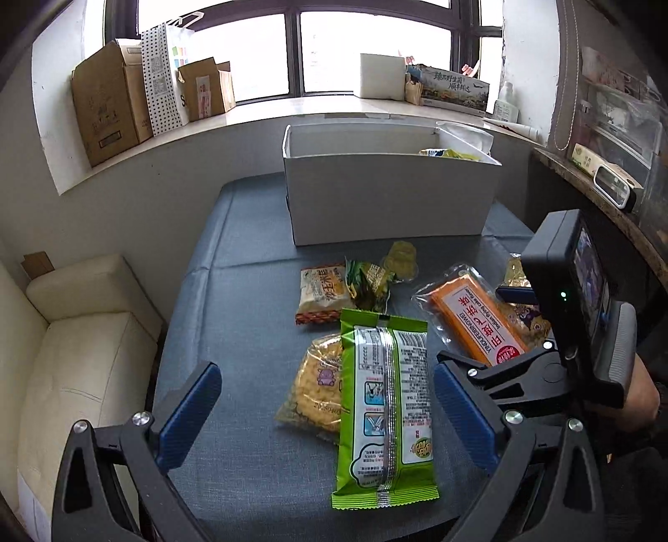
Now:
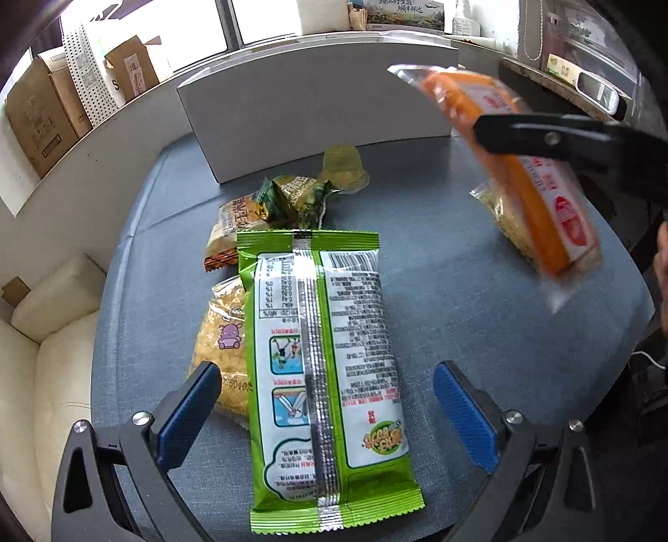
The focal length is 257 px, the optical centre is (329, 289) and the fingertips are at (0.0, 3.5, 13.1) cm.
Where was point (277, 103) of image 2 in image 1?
[361, 194]
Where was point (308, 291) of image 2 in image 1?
[388, 356]
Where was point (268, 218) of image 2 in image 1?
[355, 297]
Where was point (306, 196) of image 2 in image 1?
[382, 285]
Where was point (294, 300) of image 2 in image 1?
[380, 360]
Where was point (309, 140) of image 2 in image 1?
[376, 227]
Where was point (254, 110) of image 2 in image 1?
[343, 196]
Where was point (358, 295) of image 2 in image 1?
[415, 362]
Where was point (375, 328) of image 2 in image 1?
[423, 382]
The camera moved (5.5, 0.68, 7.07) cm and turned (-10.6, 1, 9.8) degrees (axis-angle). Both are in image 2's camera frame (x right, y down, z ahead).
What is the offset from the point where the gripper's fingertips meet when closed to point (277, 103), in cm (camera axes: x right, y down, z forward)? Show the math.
Match in image 1: (361, 194)
Lens distortion: too large to triangulate
Depth by eye ≈ 18.8 cm
Right of the camera ≈ -4.8 cm
Down from the camera ≈ -17.1 cm
From the fingertips = (right, down, depth) - fingertips = (-4.8, -17.1, 18.8) - (0.0, 3.5, 13.1) = (-4.8, -20.6, 5.7) cm
Between the fingers? no
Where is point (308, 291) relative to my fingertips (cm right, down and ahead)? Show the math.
Match in image 1: (388, 356)
Lens distortion: small
Without the rotation = (388, 356) rotated by (10.6, -1, -9.8) degrees = (388, 297)
Parallax in x = 388 - 308 = 80 px
Pixels from centre = 388 - 329 = 59 px
Depth = (focal length * move right - pixels from centre * move ahead) / parallax = (257 * 5.5 - 59 * 7.07) / 80 = (1413.5 - 417.13) / 80 = 996.37 / 80 = 12.5 cm
Right of the camera = (x - centre x) * depth / focal length = (308 - 329) * 12.5 / 257 = -1.0 cm
Down from the camera = (y - centre y) * depth / focal length = (291 - 289) * 12.5 / 257 = 0.1 cm
From the fingertips = (right, down, depth) - fingertips = (-1.0, 0.1, 12.5) - (0.0, 3.5, 13.1) = (-1.0, -3.4, -0.6) cm
Between the fingers? no
